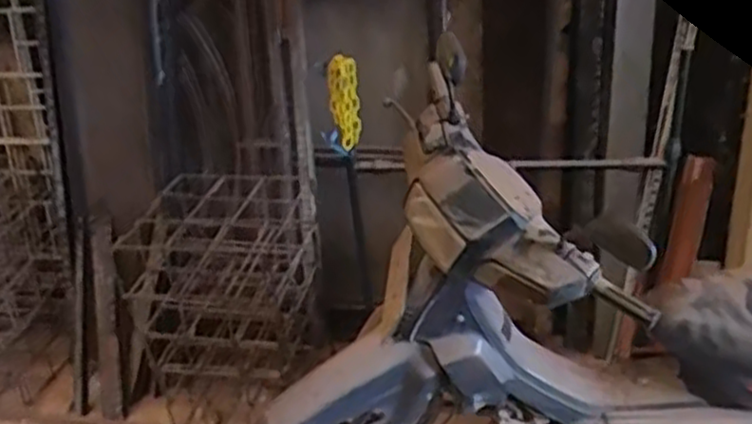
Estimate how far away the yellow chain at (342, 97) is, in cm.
187.8
